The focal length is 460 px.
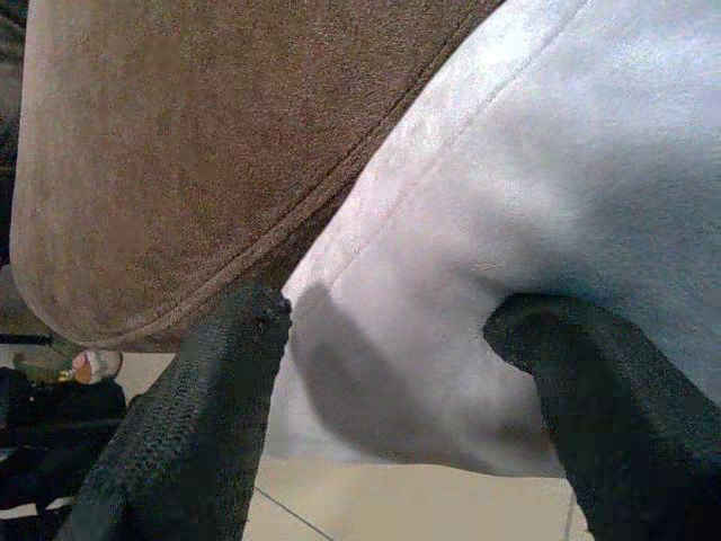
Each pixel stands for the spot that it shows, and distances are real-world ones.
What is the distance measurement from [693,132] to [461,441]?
87 millimetres

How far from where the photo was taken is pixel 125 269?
20.3 cm

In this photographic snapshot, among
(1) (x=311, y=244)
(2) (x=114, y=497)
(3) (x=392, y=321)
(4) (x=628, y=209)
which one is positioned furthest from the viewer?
(1) (x=311, y=244)

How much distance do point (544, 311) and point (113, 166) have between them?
0.180m

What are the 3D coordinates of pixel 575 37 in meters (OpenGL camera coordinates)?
(0.037, 0.041, -0.079)

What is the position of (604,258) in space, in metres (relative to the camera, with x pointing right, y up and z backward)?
(0.045, 0.003, -0.085)

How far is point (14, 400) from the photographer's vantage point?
86.1 centimetres

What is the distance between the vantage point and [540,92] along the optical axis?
8.2 centimetres

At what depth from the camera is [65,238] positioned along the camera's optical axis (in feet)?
0.760

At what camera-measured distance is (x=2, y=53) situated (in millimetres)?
369

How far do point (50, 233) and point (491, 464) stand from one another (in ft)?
0.814

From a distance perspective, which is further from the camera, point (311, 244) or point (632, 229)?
point (311, 244)

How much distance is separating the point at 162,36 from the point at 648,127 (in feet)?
0.506

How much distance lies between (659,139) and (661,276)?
0.026 m

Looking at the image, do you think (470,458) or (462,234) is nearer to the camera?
(462,234)

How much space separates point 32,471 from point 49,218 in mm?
794

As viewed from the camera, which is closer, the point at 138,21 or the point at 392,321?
the point at 392,321

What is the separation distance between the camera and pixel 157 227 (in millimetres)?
181

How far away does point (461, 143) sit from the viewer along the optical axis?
0.307ft

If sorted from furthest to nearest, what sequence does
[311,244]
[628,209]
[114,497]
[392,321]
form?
1. [311,244]
2. [392,321]
3. [628,209]
4. [114,497]

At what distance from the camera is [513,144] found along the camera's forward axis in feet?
0.282

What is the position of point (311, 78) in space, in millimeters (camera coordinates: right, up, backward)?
(-15, 55, -128)

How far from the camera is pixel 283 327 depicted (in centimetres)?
10.4
